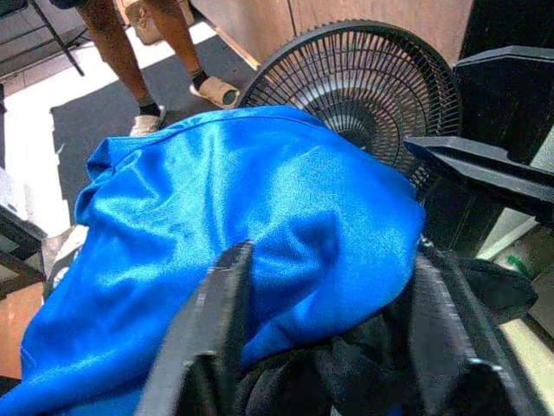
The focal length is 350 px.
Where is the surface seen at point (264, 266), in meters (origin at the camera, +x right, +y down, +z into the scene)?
(-0.005, 0.018, 0.111)

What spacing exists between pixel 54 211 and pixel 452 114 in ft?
3.673

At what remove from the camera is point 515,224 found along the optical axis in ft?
2.174

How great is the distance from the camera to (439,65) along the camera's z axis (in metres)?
0.438

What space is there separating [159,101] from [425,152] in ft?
4.320

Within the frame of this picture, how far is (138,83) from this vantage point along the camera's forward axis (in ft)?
3.742

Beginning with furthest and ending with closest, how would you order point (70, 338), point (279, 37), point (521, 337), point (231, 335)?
point (279, 37) > point (521, 337) > point (70, 338) > point (231, 335)

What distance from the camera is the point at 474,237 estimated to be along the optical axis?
70.7 cm

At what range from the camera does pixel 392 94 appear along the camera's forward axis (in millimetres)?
455

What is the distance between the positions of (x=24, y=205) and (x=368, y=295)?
3.927ft

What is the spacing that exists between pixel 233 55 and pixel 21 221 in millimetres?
961

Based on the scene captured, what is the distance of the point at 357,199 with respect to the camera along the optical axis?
113 millimetres

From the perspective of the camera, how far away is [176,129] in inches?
7.46

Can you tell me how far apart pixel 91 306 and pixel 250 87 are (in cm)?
33.5

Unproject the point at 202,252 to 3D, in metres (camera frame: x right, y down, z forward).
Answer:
(-0.026, 0.015, 0.119)

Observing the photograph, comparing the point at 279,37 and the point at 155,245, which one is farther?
the point at 279,37

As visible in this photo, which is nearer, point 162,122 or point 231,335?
point 231,335

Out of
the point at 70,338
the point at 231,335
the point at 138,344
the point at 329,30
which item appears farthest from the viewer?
the point at 329,30

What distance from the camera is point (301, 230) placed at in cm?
11.0

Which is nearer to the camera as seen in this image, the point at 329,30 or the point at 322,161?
the point at 322,161

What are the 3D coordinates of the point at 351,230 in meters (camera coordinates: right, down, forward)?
(0.022, 0.006, 0.105)

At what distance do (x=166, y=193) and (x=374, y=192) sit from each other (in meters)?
0.088

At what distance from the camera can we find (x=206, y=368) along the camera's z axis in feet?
0.223
